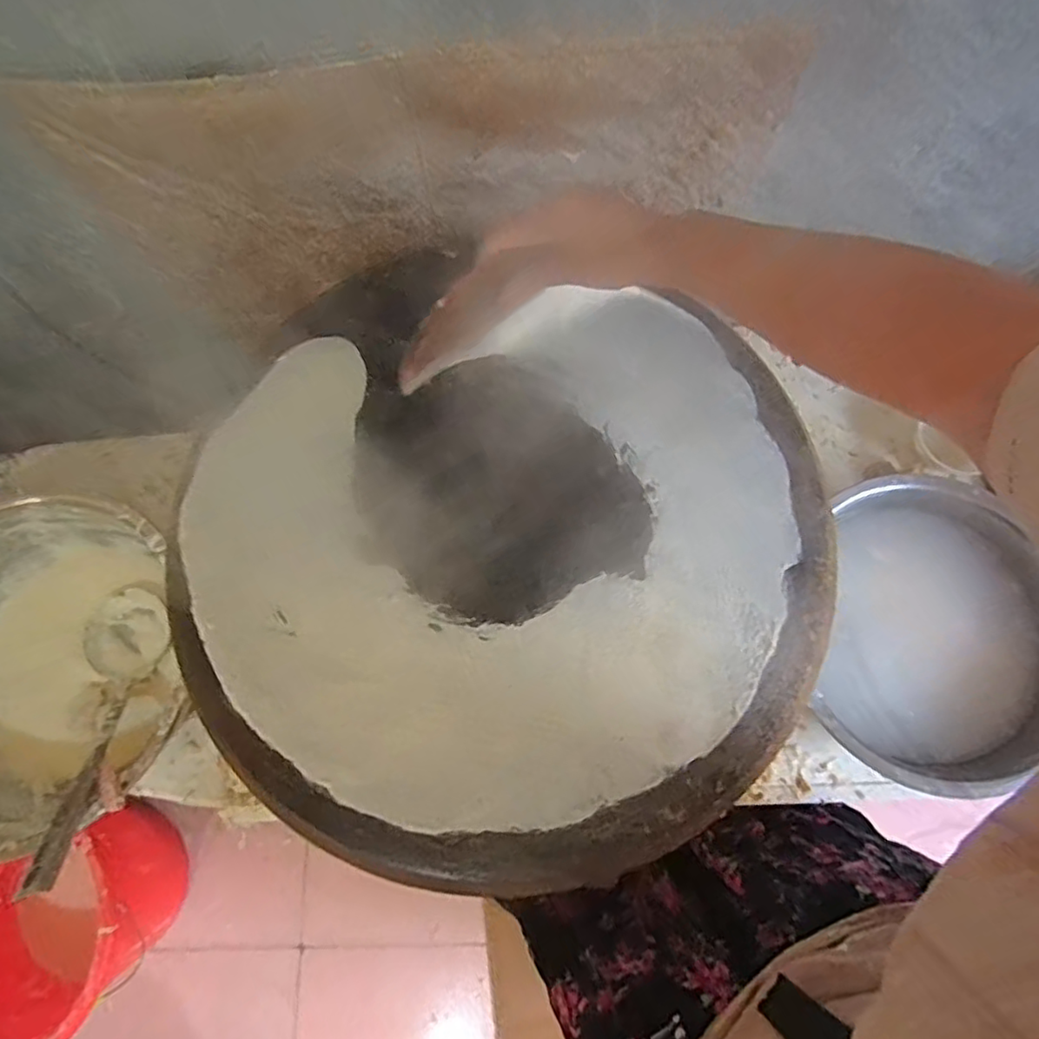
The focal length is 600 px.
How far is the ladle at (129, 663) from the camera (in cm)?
66.6
